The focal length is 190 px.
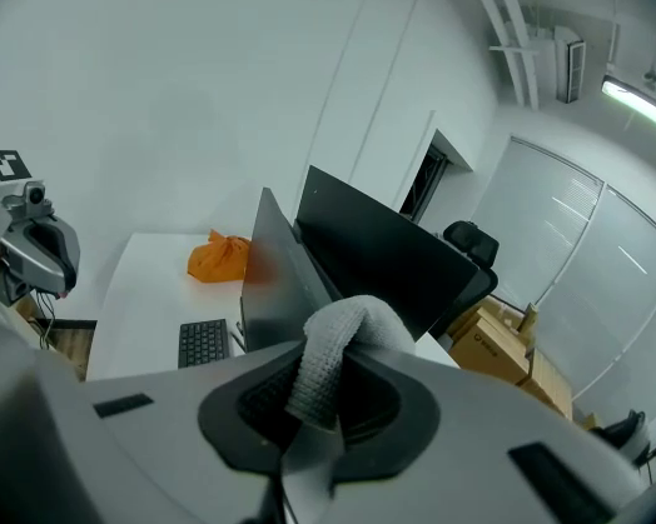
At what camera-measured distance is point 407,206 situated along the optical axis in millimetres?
2136

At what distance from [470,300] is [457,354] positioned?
959 mm

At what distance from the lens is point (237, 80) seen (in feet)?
1.722

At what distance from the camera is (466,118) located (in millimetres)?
1266

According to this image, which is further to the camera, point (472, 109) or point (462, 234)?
point (472, 109)

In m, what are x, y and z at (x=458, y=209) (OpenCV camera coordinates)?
(1.638, -0.633, 2.060)

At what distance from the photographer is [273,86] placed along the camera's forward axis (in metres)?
0.607

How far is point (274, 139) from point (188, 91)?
1.399 feet

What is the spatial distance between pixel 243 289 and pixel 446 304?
456 millimetres

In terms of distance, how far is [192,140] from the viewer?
1.933 ft

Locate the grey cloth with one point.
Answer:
(336,354)

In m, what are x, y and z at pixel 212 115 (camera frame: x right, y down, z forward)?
(-0.470, -0.592, 0.569)

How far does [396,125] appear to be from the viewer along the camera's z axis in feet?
3.321

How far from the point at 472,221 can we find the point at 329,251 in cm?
228.0

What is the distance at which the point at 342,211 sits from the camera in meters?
0.537

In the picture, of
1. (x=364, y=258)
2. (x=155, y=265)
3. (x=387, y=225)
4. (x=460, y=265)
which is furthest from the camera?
(x=155, y=265)

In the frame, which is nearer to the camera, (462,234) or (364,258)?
(364,258)

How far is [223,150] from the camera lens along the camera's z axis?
68.4 cm
